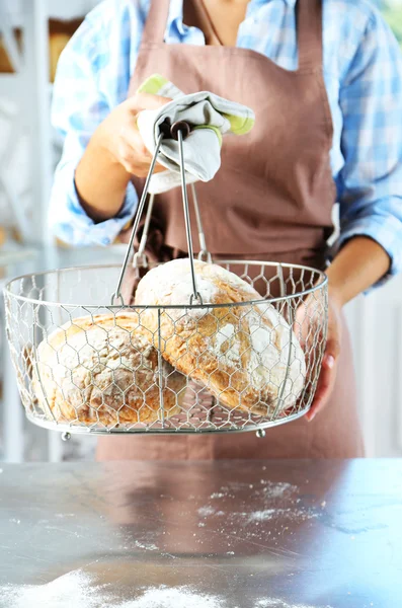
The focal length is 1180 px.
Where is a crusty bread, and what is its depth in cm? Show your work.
Location: (223, 336)
Endpoints: (148, 274), (296, 397)
Size in the image = √((296 - 148)² + (397 - 274)²) = 192 px
Physical size ≈ 22.5 cm
Depth = focal length × physical size / size in the image = 1180 × 22.5 / 192 = 138.3 cm
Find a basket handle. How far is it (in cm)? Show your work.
Location: (179, 137)
Endpoints: (123, 305), (179, 121)
Size in the image = √((179 - 123)² + (305 - 121)²) = 192 px
Physical size ≈ 22.1 cm
Depth = focal length × physical size / size in the image = 1180 × 22.1 / 192 = 135.8 cm
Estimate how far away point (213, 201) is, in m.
1.955
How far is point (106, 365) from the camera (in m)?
1.368
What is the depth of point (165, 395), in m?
1.412
